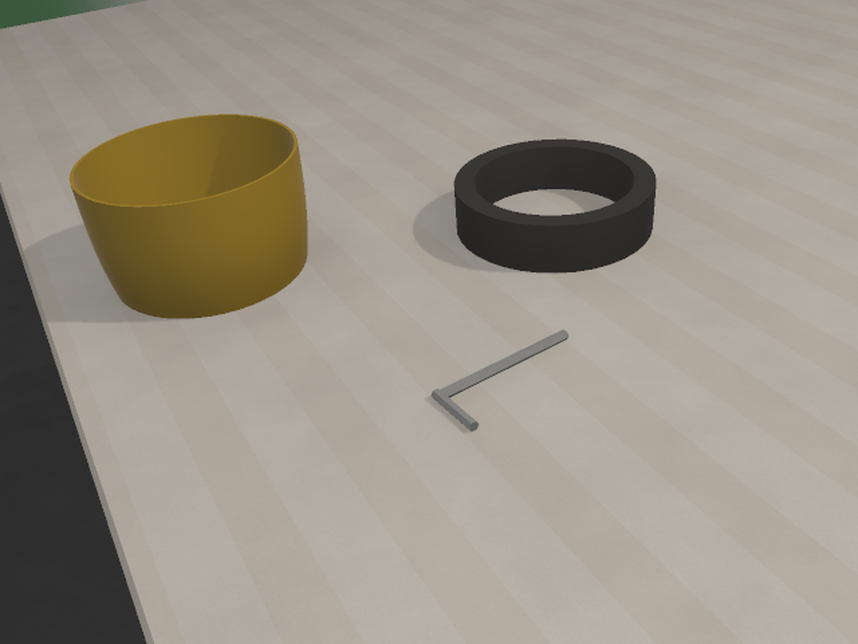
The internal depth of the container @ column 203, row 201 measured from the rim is 52 millimetres.
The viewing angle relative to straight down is 56°.
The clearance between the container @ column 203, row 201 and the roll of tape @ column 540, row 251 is 70 millimetres.
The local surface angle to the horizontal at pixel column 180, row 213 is 90°.
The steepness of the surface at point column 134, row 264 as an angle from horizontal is 87°.
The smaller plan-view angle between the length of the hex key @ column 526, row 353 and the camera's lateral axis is 34°.
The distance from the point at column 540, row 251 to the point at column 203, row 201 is 146 millimetres.
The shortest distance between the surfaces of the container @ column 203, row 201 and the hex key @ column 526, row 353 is 106 millimetres.
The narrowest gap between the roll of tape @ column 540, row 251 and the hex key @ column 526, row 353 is 49 millimetres.
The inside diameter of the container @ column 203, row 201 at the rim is 97 millimetres.
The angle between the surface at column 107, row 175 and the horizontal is 89°.
